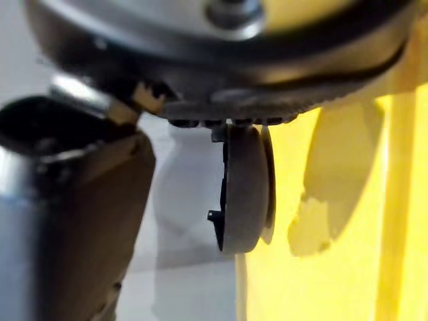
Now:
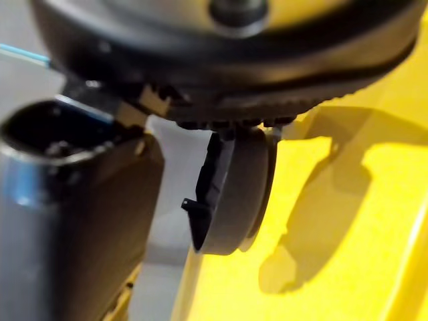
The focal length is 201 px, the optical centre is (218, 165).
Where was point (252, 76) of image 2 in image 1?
on the gripper
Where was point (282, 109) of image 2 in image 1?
on the gripper
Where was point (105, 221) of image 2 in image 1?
on the gripper
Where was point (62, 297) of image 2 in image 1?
on the gripper
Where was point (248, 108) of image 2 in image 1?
on the gripper
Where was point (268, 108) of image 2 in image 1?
on the gripper
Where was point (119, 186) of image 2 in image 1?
on the gripper
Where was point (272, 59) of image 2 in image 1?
on the gripper
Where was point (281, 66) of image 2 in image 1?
on the gripper
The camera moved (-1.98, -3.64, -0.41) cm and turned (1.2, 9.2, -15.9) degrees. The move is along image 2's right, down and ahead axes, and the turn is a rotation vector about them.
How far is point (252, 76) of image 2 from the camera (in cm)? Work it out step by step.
Same point in image 1: it moves with the camera, so can't triangulate
Depth by eye ≈ 5.0 cm
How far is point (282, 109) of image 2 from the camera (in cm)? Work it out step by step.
Same point in image 1: it moves with the camera, so can't triangulate
Depth by eye ≈ 6.8 cm
